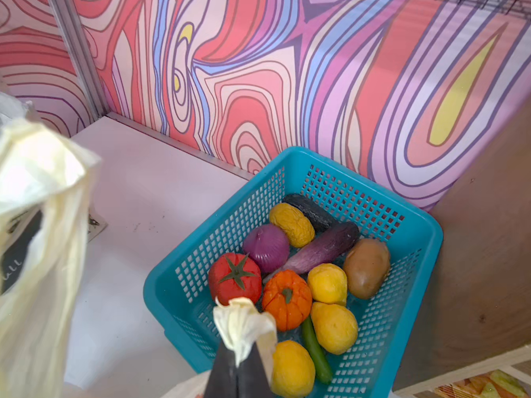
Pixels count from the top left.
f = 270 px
For someone standing across from the camera and looking straight back at it, is the pumpkin @ 286,299 to the right or left of the potato @ 366,269?
A: left B: right
Answer: B
After giving the photo a quarter turn to the right, is the gripper below or above the potato @ 366,269?
A: above B: below
Answer: A
Assuming the lens faces north, is the eggplant @ 321,248 west or east of the tomato @ 234,278?
A: east B: west
Answer: A
